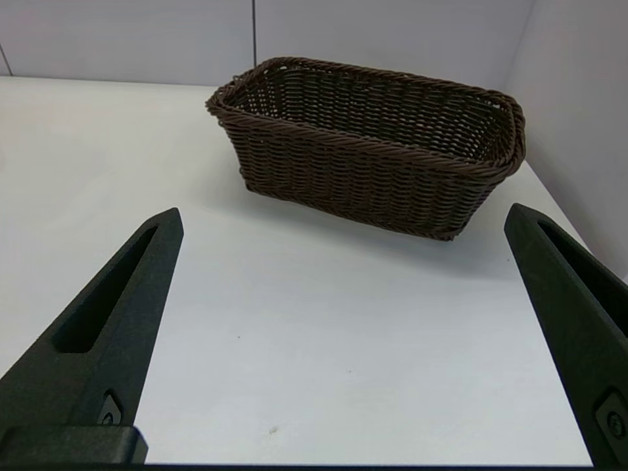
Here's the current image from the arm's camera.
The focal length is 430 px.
the dark brown basket at column 371, row 143 z distance from camera (cm): 34.9
viewer distance to the surface at column 381, row 293 (cm): 35.6
depth to the surface at column 114, row 79 (cm): 69.8
lens-to-surface at column 104, row 239 distance (cm): 39.1
shallower of the surface at column 475, row 171 and the surface at column 85, row 343: surface at column 85, row 343
depth at the surface at column 272, row 18 (cm): 62.8
